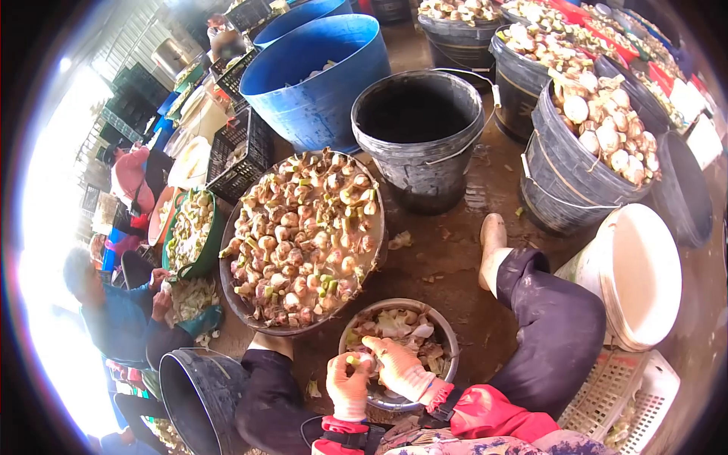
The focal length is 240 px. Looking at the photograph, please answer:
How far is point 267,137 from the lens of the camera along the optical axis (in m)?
1.100

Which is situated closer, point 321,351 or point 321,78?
point 321,78

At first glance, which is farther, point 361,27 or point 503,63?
point 361,27

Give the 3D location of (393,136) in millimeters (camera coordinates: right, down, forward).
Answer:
(24, -295, 672)

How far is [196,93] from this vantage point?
1.306m

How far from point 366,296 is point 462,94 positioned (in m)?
0.667

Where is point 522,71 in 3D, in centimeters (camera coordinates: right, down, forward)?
(39.6, -47.2, 47.1)

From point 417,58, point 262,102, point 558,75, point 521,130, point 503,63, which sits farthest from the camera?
point 417,58

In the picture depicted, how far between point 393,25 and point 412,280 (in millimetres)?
2088

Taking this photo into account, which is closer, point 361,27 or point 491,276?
point 491,276

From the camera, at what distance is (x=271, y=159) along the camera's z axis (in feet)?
3.536

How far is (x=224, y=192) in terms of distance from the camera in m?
0.975

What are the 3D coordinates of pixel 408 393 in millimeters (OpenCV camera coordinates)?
(38, 266, 325)

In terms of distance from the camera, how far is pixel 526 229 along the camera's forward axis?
0.678m

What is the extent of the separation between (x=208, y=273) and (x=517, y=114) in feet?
5.143

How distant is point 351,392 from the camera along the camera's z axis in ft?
1.106

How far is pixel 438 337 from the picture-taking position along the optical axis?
0.606m

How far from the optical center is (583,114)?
0.992ft

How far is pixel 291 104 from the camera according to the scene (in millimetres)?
637

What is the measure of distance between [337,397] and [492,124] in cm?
106.5

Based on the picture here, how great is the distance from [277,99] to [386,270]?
67.3cm

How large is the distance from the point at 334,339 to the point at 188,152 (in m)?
1.435

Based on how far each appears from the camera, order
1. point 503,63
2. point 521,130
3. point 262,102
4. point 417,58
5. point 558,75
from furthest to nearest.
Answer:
point 417,58
point 521,130
point 262,102
point 503,63
point 558,75
